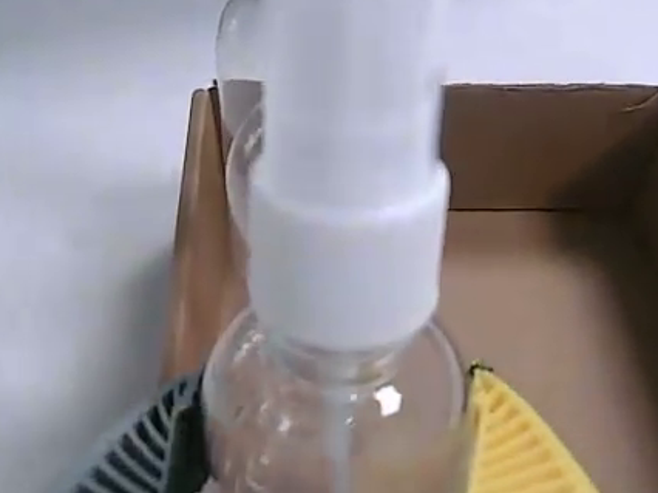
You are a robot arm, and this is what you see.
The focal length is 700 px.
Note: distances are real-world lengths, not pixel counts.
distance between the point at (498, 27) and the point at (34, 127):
26.0 cm
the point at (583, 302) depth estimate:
26.6 cm
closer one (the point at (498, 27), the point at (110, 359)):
The point at (110, 359)
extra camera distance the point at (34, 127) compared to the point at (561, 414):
10.7 cm
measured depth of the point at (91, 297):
26.6 cm
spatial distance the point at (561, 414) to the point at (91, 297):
17.6 cm
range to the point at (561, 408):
23.4 cm
